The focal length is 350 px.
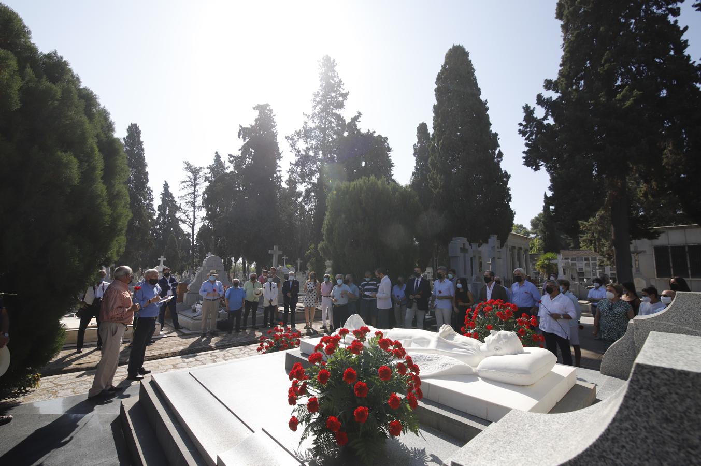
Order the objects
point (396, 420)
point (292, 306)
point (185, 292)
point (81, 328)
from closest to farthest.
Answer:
point (396, 420) < point (81, 328) < point (292, 306) < point (185, 292)

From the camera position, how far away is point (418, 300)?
889 cm

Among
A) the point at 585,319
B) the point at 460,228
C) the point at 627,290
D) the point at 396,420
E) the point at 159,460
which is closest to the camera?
the point at 396,420

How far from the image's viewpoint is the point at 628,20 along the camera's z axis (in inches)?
528

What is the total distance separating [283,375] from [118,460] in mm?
1780

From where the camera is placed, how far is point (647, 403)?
0.99m

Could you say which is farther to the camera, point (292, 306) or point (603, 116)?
point (603, 116)

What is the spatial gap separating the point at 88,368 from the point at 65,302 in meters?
2.92

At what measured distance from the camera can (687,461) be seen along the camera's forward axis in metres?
0.89

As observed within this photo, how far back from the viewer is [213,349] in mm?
7762

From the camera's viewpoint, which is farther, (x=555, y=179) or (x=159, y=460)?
(x=555, y=179)

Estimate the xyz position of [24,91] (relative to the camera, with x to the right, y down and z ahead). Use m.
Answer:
(-3.61, -1.57, 3.86)

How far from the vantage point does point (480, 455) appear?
4.60 ft

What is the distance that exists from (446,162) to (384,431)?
1831 centimetres

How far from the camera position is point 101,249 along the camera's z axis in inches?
178

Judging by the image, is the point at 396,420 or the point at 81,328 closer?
the point at 396,420

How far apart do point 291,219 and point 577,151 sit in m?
24.4

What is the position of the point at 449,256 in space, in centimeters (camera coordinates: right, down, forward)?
(431, 100, 1508)

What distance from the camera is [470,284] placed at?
1406cm

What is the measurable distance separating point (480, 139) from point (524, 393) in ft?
57.8

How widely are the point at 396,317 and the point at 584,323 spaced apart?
6.17m

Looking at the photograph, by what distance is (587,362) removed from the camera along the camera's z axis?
6328mm

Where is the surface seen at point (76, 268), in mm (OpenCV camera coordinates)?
(-3148, 408, 4008)
